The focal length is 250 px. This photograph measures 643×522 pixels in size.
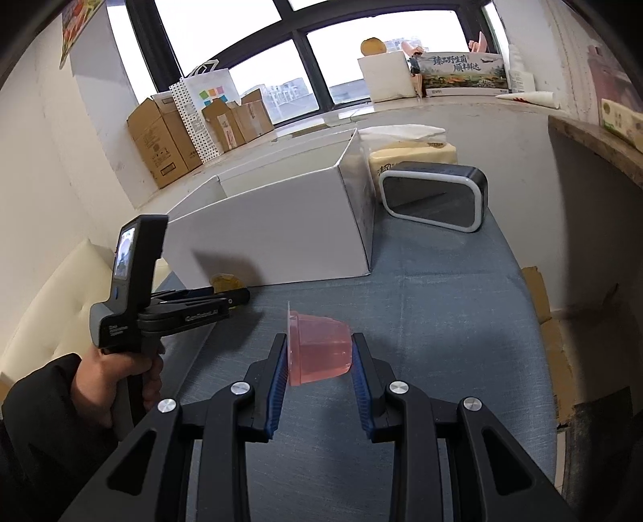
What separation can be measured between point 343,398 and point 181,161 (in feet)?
3.27

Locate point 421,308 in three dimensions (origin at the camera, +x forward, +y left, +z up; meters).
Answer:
(0.202, -0.091, -0.027)

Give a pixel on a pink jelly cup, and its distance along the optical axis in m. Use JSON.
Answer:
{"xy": [320, 351], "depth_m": 0.113}

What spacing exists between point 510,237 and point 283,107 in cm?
104.8

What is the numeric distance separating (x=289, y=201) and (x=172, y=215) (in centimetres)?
24.4

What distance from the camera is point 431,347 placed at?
0.17 meters

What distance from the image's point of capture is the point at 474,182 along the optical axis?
209 mm

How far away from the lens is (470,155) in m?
0.41

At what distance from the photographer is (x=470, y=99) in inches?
15.39

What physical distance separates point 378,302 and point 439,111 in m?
0.43

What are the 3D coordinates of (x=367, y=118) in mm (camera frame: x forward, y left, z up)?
(429, -104, 330)

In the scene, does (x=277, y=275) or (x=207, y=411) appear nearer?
(x=207, y=411)

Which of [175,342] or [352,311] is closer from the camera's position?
[352,311]

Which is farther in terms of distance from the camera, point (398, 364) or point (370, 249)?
point (370, 249)

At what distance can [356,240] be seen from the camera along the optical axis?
228 mm

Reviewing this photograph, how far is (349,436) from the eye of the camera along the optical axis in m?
0.14

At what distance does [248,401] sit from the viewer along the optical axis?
0.07m

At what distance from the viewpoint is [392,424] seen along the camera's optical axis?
65 mm
